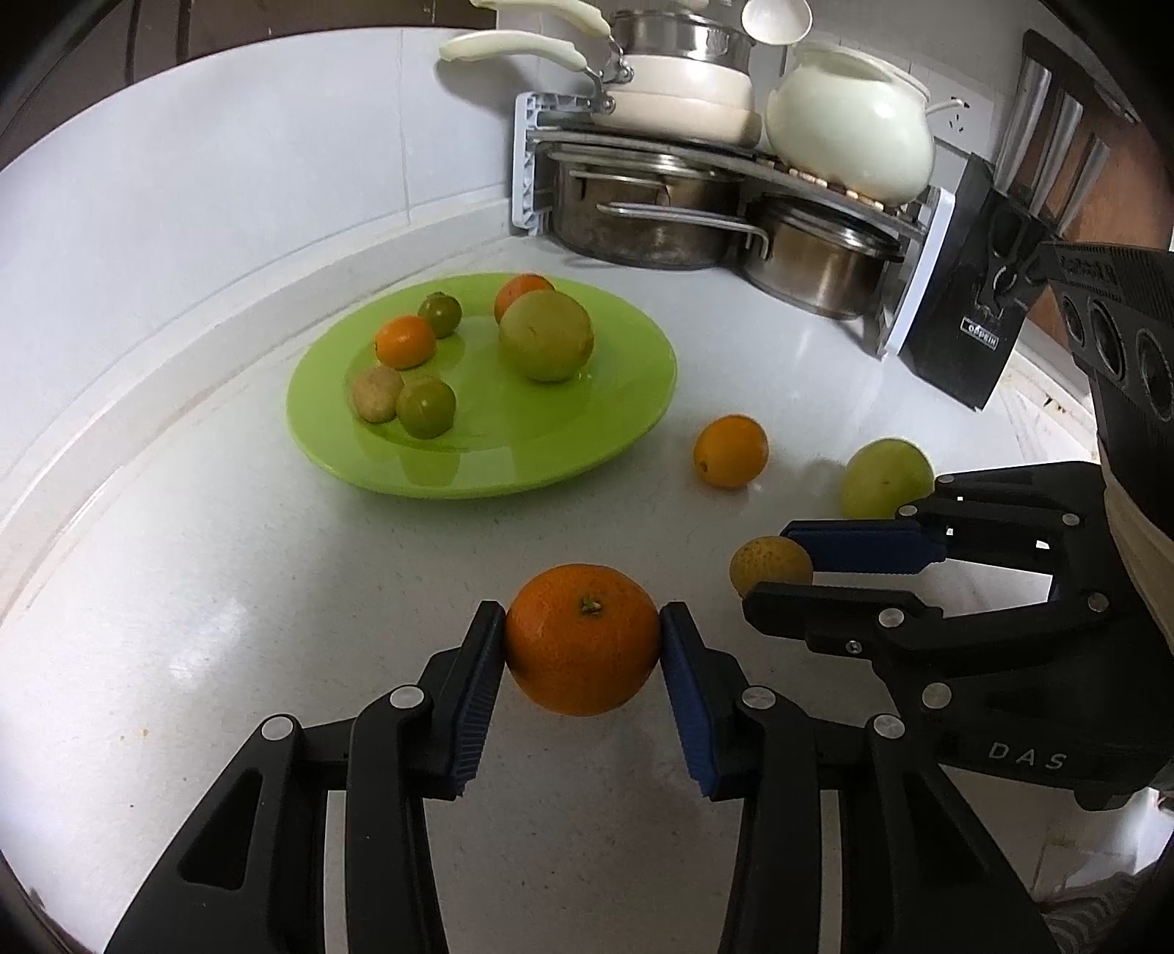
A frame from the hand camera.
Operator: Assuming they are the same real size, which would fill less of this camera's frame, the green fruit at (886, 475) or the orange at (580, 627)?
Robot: The green fruit.
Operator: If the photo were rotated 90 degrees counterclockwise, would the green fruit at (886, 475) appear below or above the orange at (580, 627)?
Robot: Above.
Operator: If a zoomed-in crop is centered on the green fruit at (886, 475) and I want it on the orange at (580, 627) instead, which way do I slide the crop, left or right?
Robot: Left.
